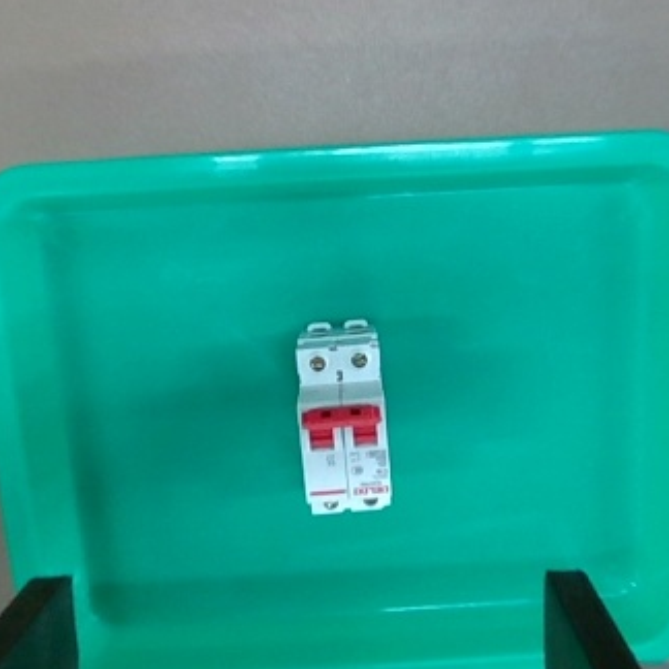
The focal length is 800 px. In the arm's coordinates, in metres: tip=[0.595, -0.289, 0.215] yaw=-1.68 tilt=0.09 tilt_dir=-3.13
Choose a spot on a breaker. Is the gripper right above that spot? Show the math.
Breaker: at (343, 418)
Spot straight below the gripper: (327, 352)
Gap right in the picture ≈ 0.007 m
Gap up in the picture ≈ -0.018 m
Picture right, in the arm's axes = (cos(yaw), sin(yaw)) = (cos(-1.68), sin(-1.68)) = (-0.109, -0.994)
Picture up, in the arm's axes = (-sin(yaw), cos(yaw)) = (0.994, -0.109)
Move = gap right × picture right + gap up × picture up = 0.007 × (-0.109, -0.994) + (-0.018) × (0.994, -0.109) = (-0.019, -0.005) m
New position = tip + move = (0.595, -0.289) + (-0.019, -0.005) = (0.576, -0.294) m
Length of the move = √((-0.019)² + (-0.005)²) = 0.01965 m
Lined up (within 0.02 m)? 0.01965 < 0.02, so yes
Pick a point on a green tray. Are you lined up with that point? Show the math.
Green tray: at (110, 314)
Spot straight below the gripper: (327, 352)
Gap right in the picture ≈ -0.104 m
Gap up in the picture ≈ 0.009 m
Picture right, in the arm's axes = (cos(yaw), sin(yaw)) = (cos(-1.68), sin(-1.68)) = (-0.109, -0.994)
Picture up, in the arm's axes = (-sin(yaw), cos(yaw)) = (0.994, -0.109)
Move = gap right × picture right + gap up × picture up = -0.104 × (-0.109, -0.994) + 0.009 × (0.994, -0.109) = (0.020, 0.102) m
New position = tip + move = (0.595, -0.289) + (0.020, 0.102) = (0.615, -0.187) m
Length of the move = √(0.020² + 0.102²) = 0.104 m
Lined up (within 0.02 m)? 0.104 ≥ 0.02, so no
